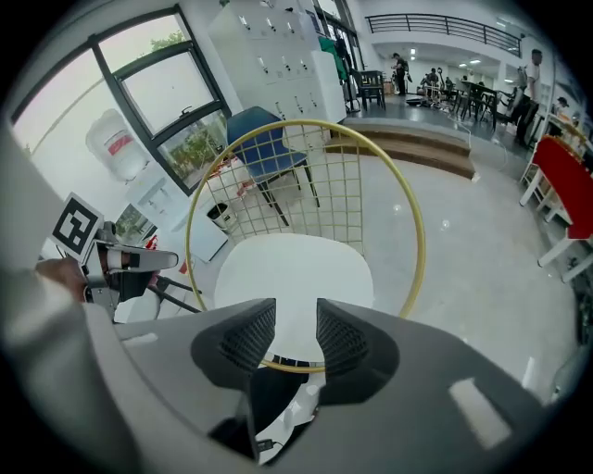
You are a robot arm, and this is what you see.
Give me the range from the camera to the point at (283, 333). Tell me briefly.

Approximately 25.9 cm.

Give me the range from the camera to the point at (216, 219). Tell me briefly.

Approximately 107.0 cm.

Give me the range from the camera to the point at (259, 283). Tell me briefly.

Approximately 34.4 cm.

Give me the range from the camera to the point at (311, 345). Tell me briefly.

Approximately 22.9 cm.

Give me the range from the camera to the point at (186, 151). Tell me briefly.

Approximately 113.5 cm.

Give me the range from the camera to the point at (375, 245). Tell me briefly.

Approximately 77.5 cm.

